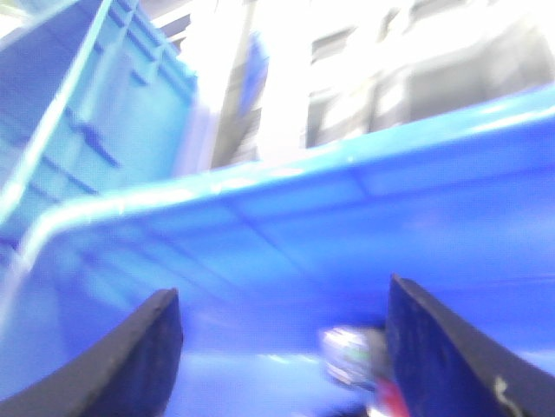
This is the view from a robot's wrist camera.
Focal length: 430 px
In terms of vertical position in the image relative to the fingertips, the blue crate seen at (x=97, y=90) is further up.
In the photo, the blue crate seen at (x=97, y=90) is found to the left of the gripper.
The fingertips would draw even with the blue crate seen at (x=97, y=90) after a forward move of 31 centimeters.
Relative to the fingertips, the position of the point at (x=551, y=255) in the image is higher.
